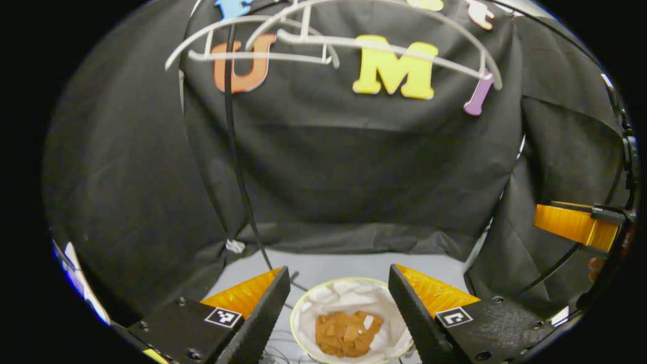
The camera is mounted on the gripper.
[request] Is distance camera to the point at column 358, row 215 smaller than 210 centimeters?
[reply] yes
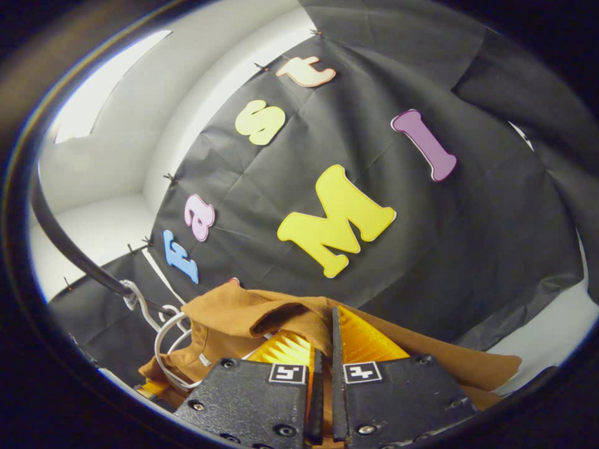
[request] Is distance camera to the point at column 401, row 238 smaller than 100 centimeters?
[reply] yes
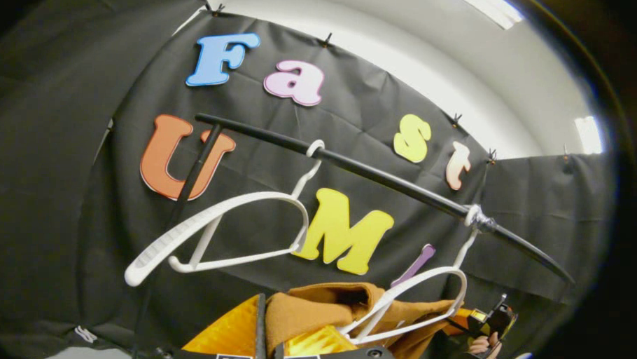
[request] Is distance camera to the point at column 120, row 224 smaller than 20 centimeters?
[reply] no
